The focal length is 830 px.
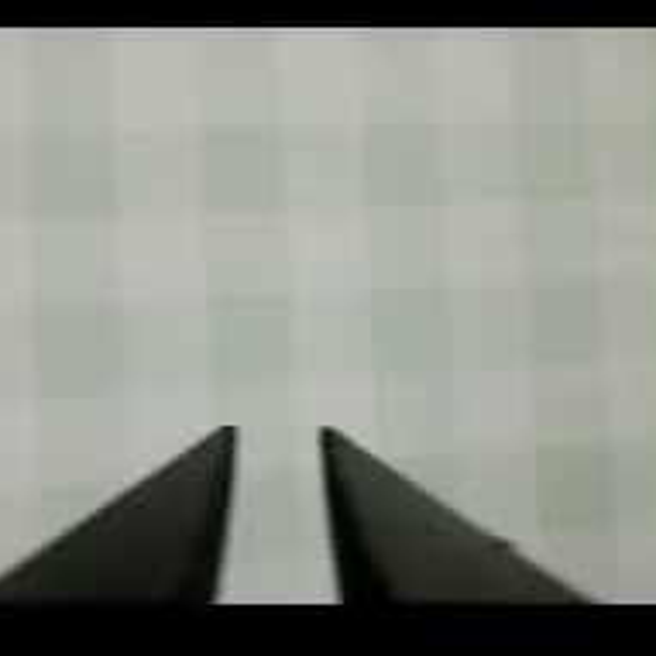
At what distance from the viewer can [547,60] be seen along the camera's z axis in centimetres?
41.3

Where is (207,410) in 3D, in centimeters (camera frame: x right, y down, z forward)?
(-5.5, 3.8, 37.3)

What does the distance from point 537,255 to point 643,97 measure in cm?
9.9

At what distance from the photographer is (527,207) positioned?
40.8 cm

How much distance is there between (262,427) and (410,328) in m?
0.084

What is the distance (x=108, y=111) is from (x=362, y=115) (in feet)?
0.389

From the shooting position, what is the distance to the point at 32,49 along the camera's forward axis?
0.367 meters

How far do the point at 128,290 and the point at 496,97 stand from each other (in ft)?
0.656

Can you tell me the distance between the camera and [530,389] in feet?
1.324

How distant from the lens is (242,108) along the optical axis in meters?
0.384

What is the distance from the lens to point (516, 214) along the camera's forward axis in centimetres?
40.7

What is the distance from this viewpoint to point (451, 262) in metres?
0.399

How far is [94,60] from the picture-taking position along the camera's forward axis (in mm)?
372

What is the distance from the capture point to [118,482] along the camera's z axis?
1.192ft

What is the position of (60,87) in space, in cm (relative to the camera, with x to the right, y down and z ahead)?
(-12.1, -10.9, 36.9)

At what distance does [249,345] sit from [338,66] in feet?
0.457

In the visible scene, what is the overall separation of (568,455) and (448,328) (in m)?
0.086

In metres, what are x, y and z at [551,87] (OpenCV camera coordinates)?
(0.110, -0.119, 0.412)
